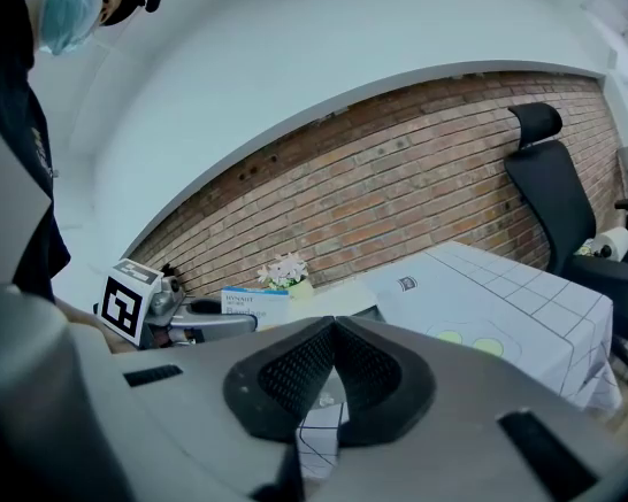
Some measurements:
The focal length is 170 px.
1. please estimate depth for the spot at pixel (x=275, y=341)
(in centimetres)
7.3 cm
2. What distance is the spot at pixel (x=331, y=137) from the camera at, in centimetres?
64.7 cm
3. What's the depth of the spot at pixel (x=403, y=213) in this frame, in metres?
0.629 m
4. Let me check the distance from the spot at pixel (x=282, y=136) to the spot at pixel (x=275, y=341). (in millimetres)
810 mm
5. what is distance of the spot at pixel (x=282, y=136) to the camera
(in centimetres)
66.4 cm
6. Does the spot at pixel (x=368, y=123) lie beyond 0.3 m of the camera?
yes
